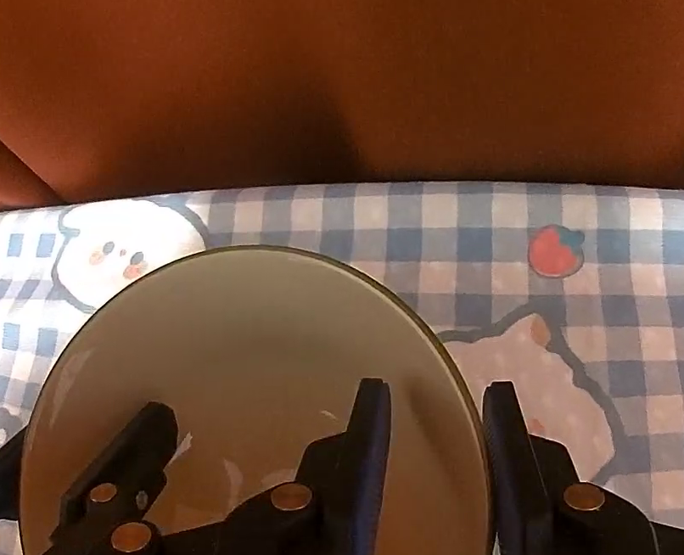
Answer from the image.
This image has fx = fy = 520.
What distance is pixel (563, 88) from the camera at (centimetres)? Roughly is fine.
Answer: Its depth is about 17 centimetres.
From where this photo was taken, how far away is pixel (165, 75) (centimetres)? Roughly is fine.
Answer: Approximately 19 centimetres.
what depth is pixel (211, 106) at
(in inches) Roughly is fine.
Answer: Roughly 8 inches from the viewpoint.
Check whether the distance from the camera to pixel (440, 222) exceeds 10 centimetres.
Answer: yep
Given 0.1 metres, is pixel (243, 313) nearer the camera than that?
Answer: nope
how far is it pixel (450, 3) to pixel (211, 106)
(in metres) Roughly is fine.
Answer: Somewhere around 0.11 metres.
